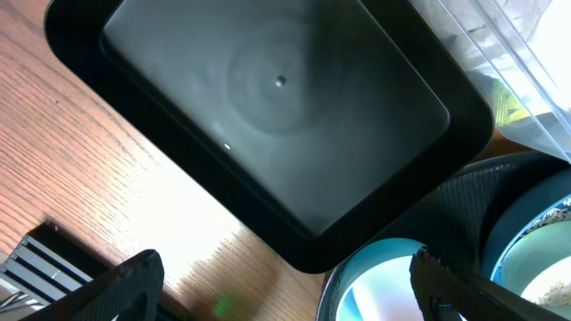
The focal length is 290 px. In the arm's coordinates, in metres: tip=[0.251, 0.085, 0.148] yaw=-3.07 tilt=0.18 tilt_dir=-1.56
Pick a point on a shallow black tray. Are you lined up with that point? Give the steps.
Shallow black tray: at (267, 106)
Going straight down, the gripper lands at: (284, 149)
Offset right in the picture ≈ -0.014 m
Offset up in the picture ≈ 0.036 m
Picture right, in the arm's axes = (cos(yaw), sin(yaw)) = (cos(-3.07), sin(-3.07)) = (-0.997, -0.072)
Picture up, in the arm's axes = (-sin(yaw), cos(yaw)) = (0.072, -0.997)
Move = offset right * picture right + offset up * picture up = -0.014 * (-0.997, -0.072) + 0.036 * (0.072, -0.997) = (0.017, -0.035) m
Target = tip + move = (0.251, 0.085) + (0.017, -0.035) = (0.268, 0.050) m
Length of the move = sqrt(0.017^2 + (-0.035)^2) = 0.039 m
Lined up (within 0.02 m)? 0.039 >= 0.02, so no
